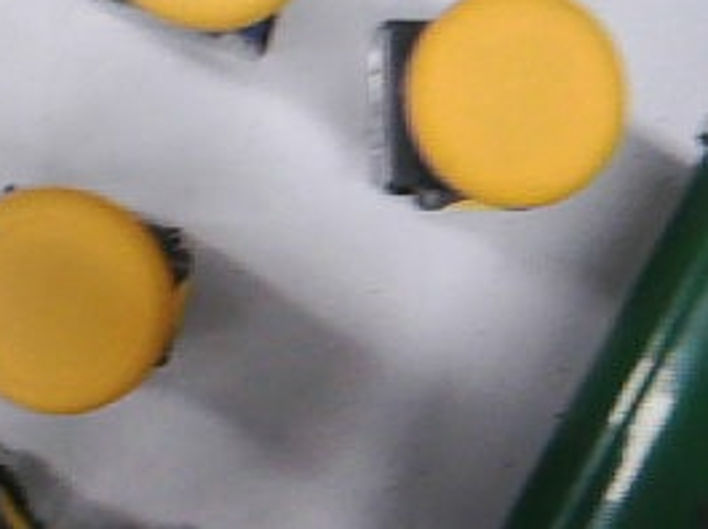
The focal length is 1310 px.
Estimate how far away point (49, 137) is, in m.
0.285
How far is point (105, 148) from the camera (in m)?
0.287
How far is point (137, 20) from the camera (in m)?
0.285
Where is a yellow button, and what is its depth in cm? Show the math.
Pixel: (511, 81)
Endpoints: (404, 96), (623, 96)
Apparent size = 623 - 404 = 219 px
Actual size ≈ 3.8 cm
Distance from the camera = focal length · actual size / apparent size = 1310 · 3.8 / 219 = 22.7 cm
